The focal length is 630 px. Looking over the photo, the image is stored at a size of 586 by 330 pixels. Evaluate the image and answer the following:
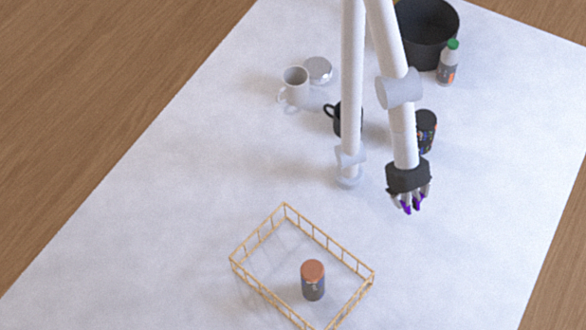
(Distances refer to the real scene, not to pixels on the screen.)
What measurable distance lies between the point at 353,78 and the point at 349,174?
0.365 metres

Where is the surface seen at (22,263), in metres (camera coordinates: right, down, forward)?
(-0.994, 0.360, 2.418)

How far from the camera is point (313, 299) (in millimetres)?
1438

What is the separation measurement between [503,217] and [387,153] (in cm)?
34.0

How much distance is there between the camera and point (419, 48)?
169.9 cm

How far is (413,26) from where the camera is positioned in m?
1.872

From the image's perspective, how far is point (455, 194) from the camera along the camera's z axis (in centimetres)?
157.9

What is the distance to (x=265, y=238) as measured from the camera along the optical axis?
1539mm

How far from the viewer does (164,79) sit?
2.836 m

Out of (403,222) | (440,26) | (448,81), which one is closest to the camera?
(403,222)

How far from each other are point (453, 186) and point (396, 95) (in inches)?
26.21

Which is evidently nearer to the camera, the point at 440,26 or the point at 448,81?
the point at 448,81

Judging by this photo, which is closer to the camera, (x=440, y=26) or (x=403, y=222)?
(x=403, y=222)

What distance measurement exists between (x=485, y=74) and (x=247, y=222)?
2.638 ft

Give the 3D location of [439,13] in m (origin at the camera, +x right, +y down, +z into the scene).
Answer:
(0.432, -0.447, 1.819)

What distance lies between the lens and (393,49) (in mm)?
987

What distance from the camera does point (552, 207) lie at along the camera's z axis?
1547 mm

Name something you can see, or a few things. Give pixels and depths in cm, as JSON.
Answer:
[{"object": "jar", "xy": [425, 129], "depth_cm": 153.7}, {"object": "pot", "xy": [425, 28], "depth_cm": 186.4}, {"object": "mug", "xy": [291, 92], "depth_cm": 169.0}]
